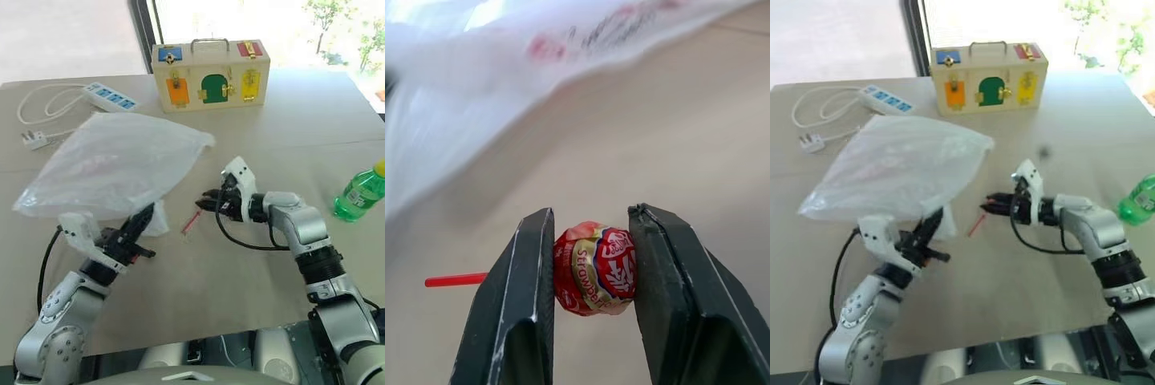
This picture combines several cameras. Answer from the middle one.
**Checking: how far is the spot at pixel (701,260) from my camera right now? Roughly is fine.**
Close to 7 centimeters.

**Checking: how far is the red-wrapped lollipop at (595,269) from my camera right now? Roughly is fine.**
Close to 8 centimeters.

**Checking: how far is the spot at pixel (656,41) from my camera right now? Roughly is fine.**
Close to 22 centimeters.

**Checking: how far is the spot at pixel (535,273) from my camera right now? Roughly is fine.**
Close to 7 centimeters.

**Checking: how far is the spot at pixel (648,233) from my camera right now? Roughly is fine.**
Close to 8 centimeters.

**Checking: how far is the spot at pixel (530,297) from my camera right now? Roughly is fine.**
Close to 6 centimeters.

